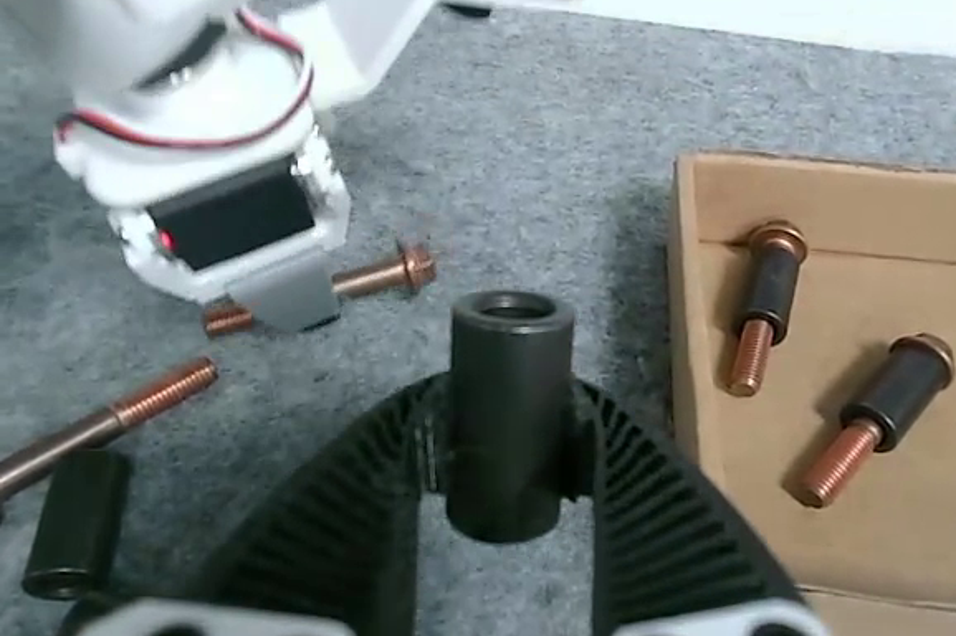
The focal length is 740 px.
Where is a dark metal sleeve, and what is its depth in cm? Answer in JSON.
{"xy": [513, 336], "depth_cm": 10.8}
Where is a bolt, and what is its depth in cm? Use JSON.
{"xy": [778, 245], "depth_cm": 26.7}
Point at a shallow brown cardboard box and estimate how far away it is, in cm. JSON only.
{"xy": [935, 554], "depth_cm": 20.2}
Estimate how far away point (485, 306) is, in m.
0.120
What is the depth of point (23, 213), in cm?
28.3
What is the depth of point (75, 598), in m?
0.185
